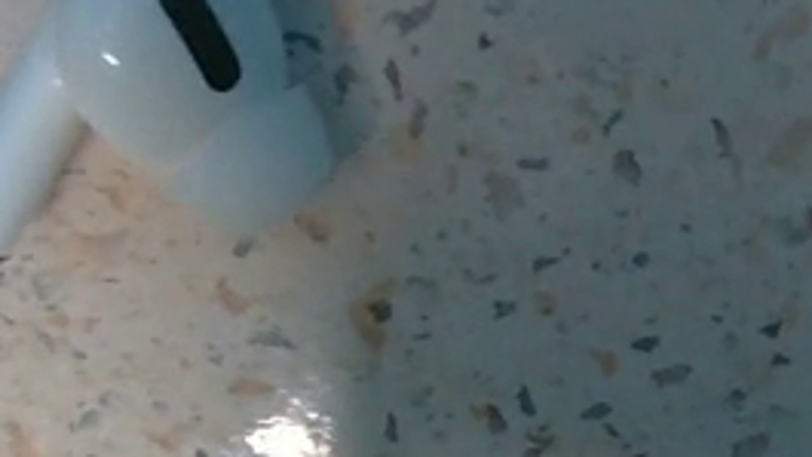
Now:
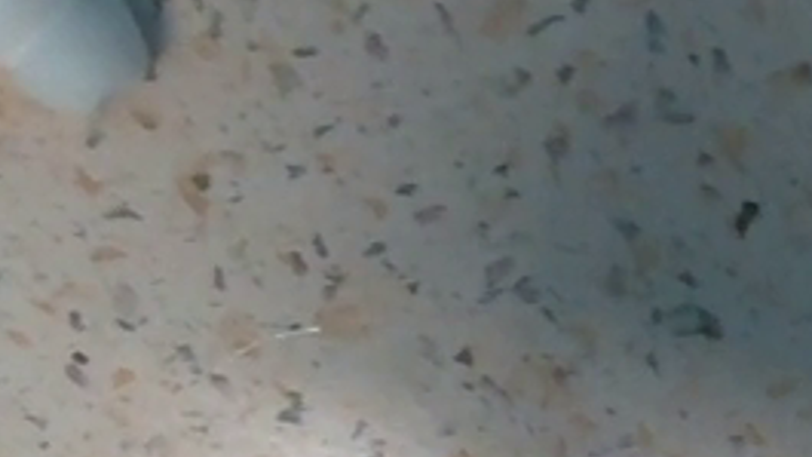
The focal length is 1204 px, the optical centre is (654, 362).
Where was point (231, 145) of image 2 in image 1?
[423, 270]
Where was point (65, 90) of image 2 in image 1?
[230, 208]
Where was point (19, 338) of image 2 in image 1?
out of view
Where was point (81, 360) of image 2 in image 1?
out of view
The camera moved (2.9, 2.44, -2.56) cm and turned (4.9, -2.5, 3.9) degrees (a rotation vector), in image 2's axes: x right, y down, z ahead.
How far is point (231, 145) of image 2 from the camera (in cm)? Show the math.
In image 1: (423, 270)
Lens distortion: small
Without the rotation = (423, 270) rotated by (-4.9, 2.5, -3.9) degrees = (475, 387)
Shift in x = 475 - 231 = 244 px
Pixels from centre = 475 - 654 = -179 px
Depth = (focal length · move right - pixels from centre · move ahead) / shift = (1204 · 2.9 - (-179) · (-2.56)) / 244 = (3491.6 - 458.24) / 244 = 3033.36 / 244 = 12.4 cm
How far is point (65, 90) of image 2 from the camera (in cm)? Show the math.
In image 1: (230, 208)
Lens distortion: small
Without the rotation = (230, 208) rotated by (-4.9, 2.5, -3.9) degrees = (285, 340)
Shift in y = 340 - 90 = 250 px
Pixels from centre = 340 - 362 = -22 px
Depth = (focal length · move down - pixels from centre · move ahead) / shift = (1204 · 2.44 - (-22) · (-2.56)) / 250 = (2937.76 - 56.32) / 250 = 2881.44 / 250 = 11.5 cm
